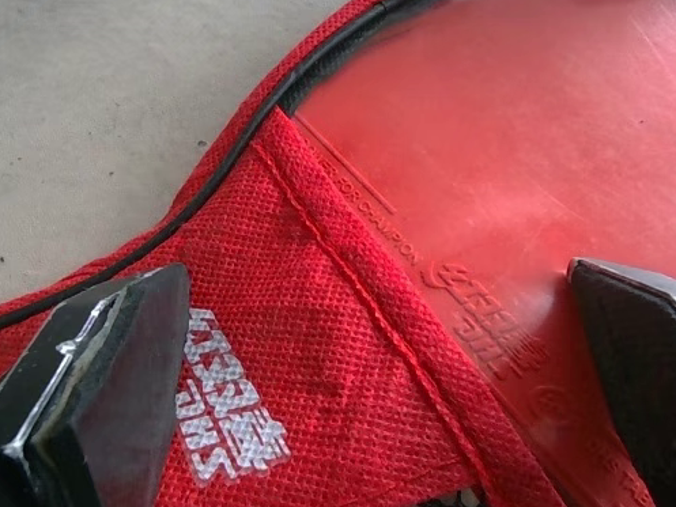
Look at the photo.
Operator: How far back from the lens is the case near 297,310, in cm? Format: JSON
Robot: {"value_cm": 9.7}
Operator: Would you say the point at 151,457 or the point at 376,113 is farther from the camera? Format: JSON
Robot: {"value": "point at 376,113"}
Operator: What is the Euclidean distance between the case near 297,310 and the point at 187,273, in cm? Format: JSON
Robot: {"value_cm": 2.2}
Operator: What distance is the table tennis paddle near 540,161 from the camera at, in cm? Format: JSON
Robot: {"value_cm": 11.4}
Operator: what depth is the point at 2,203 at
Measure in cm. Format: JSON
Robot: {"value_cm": 12.1}
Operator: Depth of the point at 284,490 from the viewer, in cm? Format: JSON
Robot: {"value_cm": 8.5}
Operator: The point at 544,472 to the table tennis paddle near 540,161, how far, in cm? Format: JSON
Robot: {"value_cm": 6.1}
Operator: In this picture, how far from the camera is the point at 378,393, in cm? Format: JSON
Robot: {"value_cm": 9.0}
